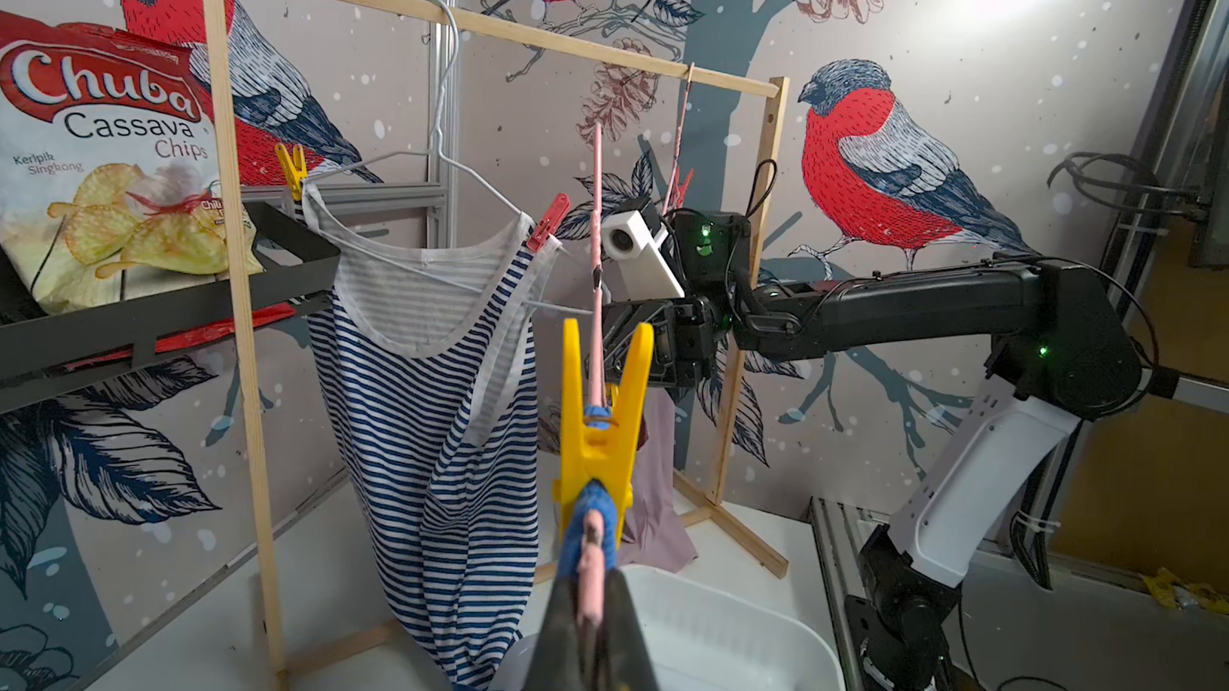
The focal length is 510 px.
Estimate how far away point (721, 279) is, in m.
0.47
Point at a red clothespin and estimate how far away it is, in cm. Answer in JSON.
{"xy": [541, 234], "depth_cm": 45.4}
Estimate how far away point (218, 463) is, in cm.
65.0
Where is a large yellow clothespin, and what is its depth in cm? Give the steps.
Location: (611, 460)
Endpoints: (561, 430), (637, 434)
Apparent span = sqrt((637 - 561)^2 + (434 - 430)^2) = 76 px
Real span ≈ 1.7 cm
Depth = focal length * real span / apparent span = 510 * 1.7 / 76 = 11.4 cm
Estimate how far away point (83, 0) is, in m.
0.44
